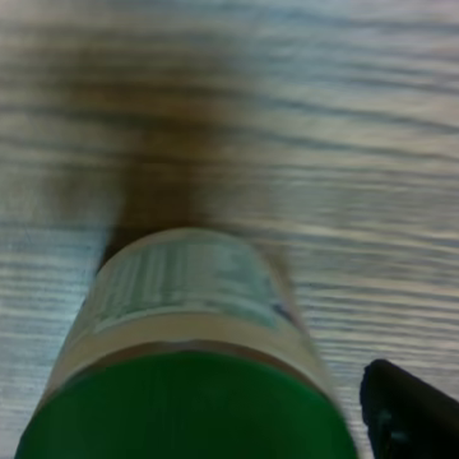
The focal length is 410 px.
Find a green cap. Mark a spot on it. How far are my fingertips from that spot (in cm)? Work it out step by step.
Where the fingertips would meet: pixel (182, 379), depth ≈ 9.5 cm
Green cap: pixel (194, 403), depth ≈ 5.9 cm
Ahead = object depth - fingertip depth = 5.9 - 9.5 = -3.6 cm
Right of the fingertips ≈ 0.2 cm
Down from the fingertips ≈ -0.9 cm
Straight-line distance = √(ahead² + right² + down²) = √((-3.6)² + 0.2² + (-0.9)²) = 3.7 cm
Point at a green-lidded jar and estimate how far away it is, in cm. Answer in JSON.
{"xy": [189, 378], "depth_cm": 6.2}
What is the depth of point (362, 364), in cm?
14.5
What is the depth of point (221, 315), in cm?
7.6
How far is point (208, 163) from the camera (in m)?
0.121
